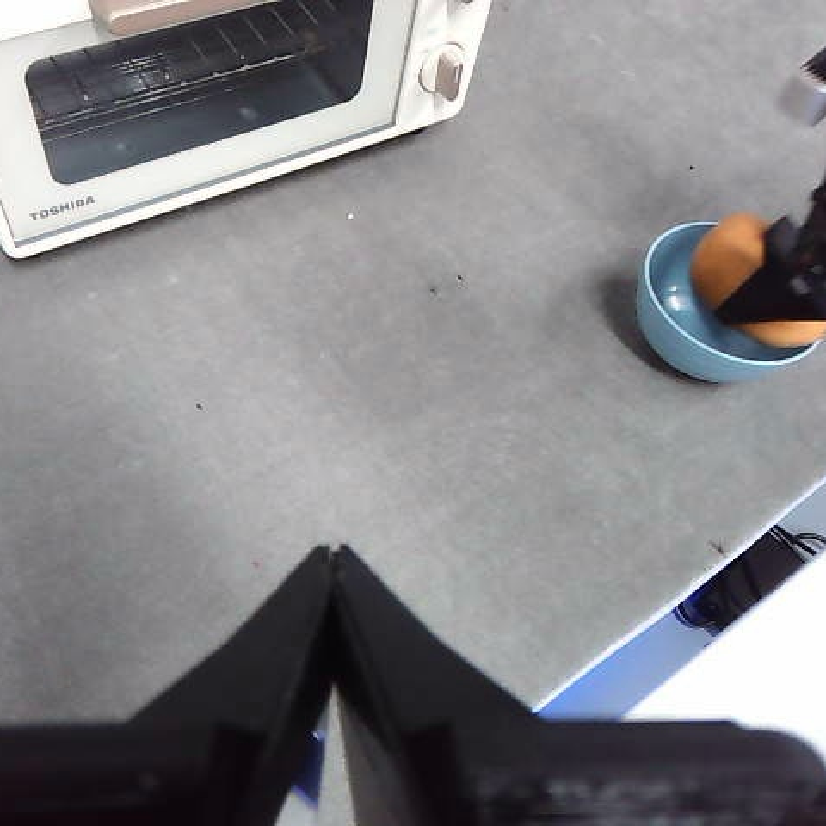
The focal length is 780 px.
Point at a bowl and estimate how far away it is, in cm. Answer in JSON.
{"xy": [680, 317], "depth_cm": 54.0}
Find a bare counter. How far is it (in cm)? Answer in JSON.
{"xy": [200, 396], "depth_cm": 49.7}
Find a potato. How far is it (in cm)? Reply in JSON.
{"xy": [735, 262], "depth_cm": 49.3}
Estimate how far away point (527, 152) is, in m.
0.64
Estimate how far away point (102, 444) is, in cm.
47.3
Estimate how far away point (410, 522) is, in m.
0.47
